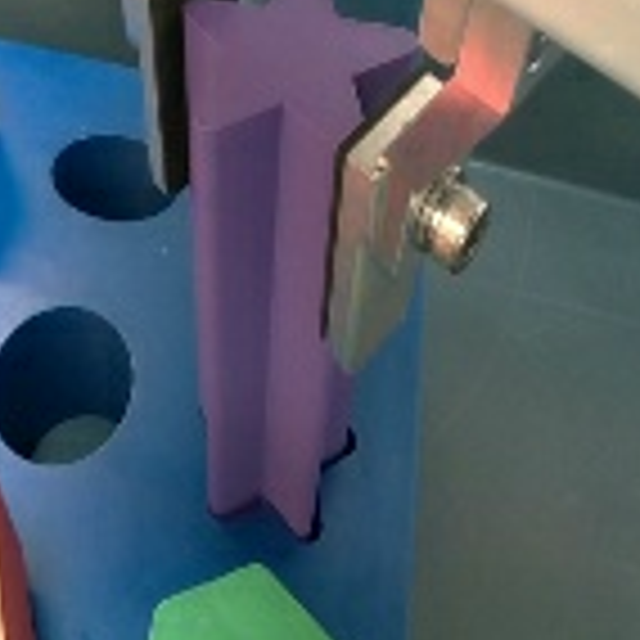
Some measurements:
### How far from the camera would you say pixel (421, 164) is? Tell me briefly.
About 4 inches.

### How far from the camera would you say pixel (407, 191) is? Tell me briefly.
About 4 inches.

### How far from the camera would you say pixel (516, 191) is? Tell me briefly.
About 13 inches.

